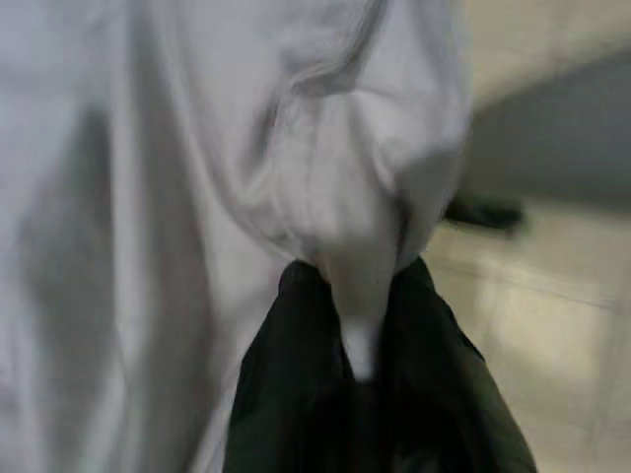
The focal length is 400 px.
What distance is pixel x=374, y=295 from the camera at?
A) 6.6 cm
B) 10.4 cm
A)
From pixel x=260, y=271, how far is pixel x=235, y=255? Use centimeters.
0.8 cm
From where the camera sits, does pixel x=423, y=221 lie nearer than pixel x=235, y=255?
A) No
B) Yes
B)
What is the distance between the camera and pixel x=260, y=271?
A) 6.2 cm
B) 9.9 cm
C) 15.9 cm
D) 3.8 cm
B)
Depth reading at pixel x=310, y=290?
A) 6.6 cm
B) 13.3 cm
A)
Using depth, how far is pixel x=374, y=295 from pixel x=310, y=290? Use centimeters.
1.1 cm
